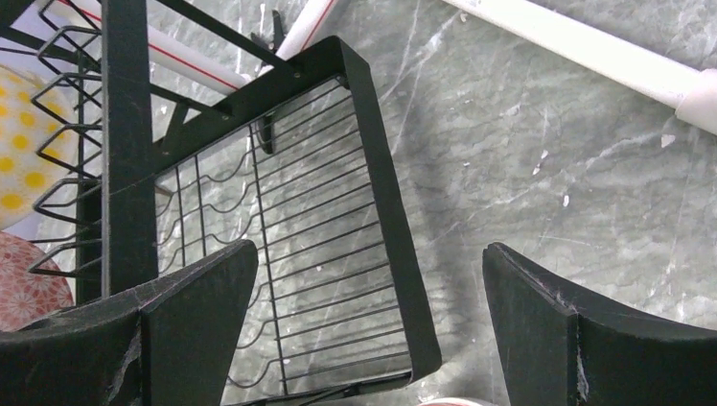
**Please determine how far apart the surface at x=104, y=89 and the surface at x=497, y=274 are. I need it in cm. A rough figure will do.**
Around 16 centimeters.

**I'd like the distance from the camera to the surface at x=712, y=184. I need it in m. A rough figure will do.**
Around 0.25 meters.

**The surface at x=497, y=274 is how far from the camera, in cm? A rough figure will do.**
Around 13 centimeters.

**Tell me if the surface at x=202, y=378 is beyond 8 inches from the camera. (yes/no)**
No.

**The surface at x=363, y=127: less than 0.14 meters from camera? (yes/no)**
No.

